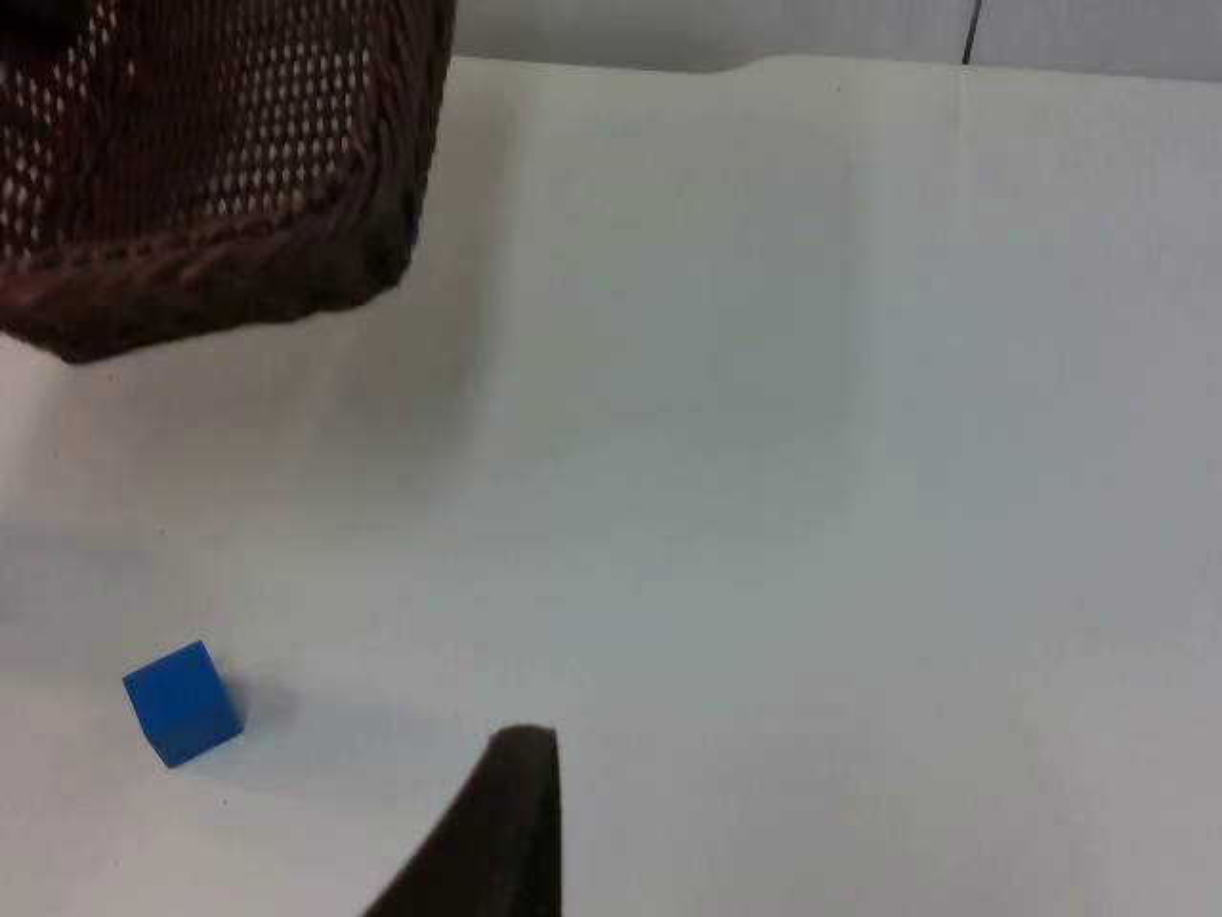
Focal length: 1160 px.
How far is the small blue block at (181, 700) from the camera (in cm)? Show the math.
Real size ≈ 3.9 cm
Edge pixels: (159, 659), (209, 751)
Apparent size = √((209 - 159)² + (751 - 659)²) = 105 px
Distance = focal length · real size / apparent size = 1160 · 3.9 / 105 = 43.1 cm
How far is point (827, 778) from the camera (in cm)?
41.4
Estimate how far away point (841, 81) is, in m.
0.710
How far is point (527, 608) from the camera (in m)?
0.464
